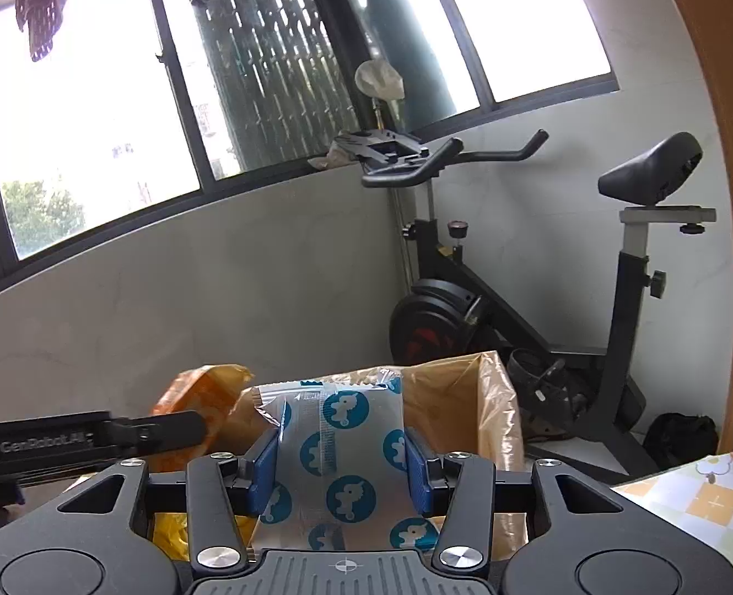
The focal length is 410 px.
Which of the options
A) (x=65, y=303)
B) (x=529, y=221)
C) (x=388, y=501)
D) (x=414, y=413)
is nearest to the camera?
(x=388, y=501)

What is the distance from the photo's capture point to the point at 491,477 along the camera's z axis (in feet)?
0.27

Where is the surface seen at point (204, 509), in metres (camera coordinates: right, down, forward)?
(-0.030, 0.039, 0.066)

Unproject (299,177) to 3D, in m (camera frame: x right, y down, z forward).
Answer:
(-0.228, -0.423, 1.397)

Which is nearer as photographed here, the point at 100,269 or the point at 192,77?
the point at 100,269

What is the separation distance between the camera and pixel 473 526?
63mm

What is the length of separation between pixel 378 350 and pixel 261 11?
5.109 ft

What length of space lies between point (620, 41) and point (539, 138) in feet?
1.22

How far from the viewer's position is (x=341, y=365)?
1393mm

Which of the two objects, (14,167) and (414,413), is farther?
(14,167)

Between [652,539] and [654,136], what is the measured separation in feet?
3.49

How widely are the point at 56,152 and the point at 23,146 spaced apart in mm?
130

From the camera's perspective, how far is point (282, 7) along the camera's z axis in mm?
1538

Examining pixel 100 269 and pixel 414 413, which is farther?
pixel 100 269

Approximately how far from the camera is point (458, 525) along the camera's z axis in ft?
0.21

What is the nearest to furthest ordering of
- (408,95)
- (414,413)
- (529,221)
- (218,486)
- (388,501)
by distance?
(218,486), (388,501), (414,413), (529,221), (408,95)

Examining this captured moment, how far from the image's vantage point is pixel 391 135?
1.19 meters

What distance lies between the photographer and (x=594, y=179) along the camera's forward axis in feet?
3.09

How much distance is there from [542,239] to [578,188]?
0.20 m

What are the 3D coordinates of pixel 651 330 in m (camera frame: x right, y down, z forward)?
(0.764, 0.066, 0.918)

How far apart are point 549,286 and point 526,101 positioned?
57.9 cm

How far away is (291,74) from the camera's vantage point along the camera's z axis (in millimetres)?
1561

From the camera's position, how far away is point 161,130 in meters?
1.20
